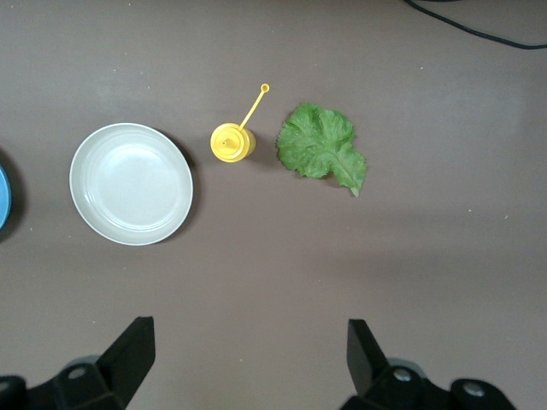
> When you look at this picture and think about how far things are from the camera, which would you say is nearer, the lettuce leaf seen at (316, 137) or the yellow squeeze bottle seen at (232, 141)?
the yellow squeeze bottle
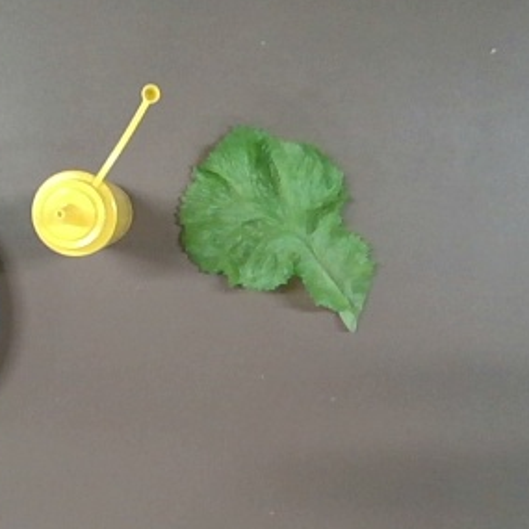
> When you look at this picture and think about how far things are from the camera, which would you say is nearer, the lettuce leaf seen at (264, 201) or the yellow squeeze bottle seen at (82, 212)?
the yellow squeeze bottle
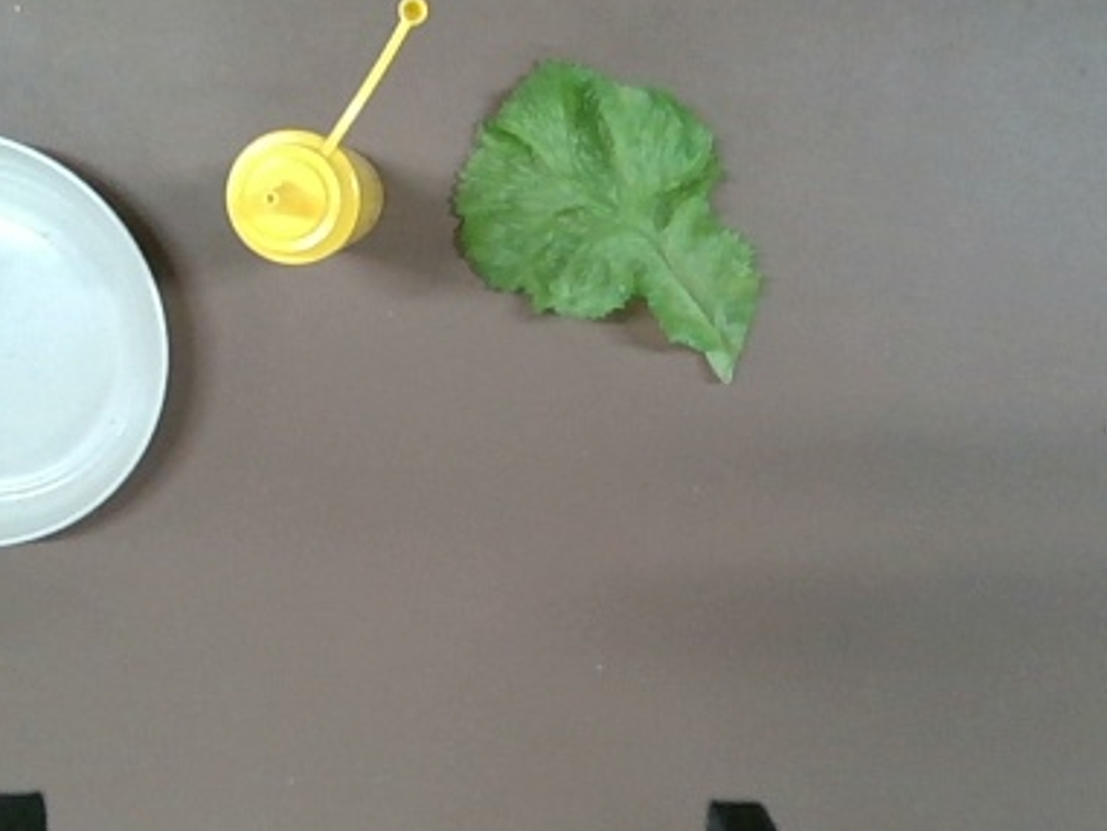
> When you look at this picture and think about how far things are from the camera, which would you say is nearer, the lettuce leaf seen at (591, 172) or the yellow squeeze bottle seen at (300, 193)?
the yellow squeeze bottle
